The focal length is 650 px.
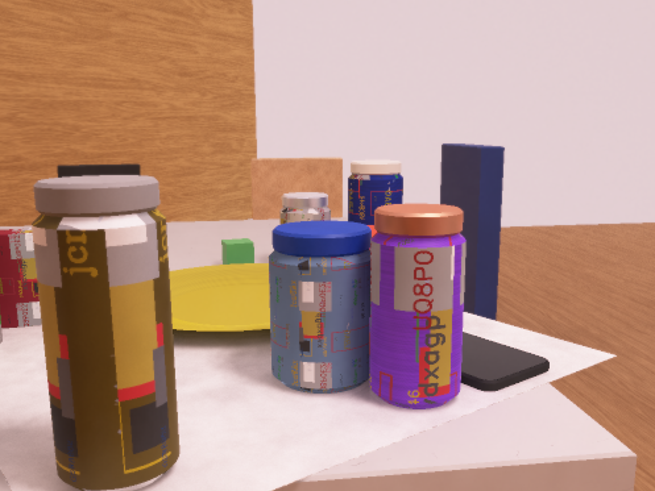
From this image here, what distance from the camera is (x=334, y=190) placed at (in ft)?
6.629

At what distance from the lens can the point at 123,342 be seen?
30.2 cm

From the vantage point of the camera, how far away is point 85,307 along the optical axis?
0.295 metres

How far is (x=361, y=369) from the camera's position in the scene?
441mm

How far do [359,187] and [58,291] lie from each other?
52.3cm

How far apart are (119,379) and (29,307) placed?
33.6 centimetres

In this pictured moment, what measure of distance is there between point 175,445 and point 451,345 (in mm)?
177

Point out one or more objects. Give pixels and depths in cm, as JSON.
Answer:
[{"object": "jar", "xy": [107, 329], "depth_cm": 29.8}]

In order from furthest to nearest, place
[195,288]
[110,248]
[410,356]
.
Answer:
[195,288] > [410,356] > [110,248]

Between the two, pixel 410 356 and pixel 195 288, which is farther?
pixel 195 288

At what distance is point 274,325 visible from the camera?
0.444 m

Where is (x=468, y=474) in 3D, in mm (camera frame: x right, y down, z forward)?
(76, 123, 346)

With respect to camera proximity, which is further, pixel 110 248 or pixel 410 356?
pixel 410 356

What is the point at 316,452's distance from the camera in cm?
35.9

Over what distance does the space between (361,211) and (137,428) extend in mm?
511

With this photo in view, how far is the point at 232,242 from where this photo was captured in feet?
2.694

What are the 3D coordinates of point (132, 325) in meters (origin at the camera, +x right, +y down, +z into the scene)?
(-0.091, 0.038, 0.303)

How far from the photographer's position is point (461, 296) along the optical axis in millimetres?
410
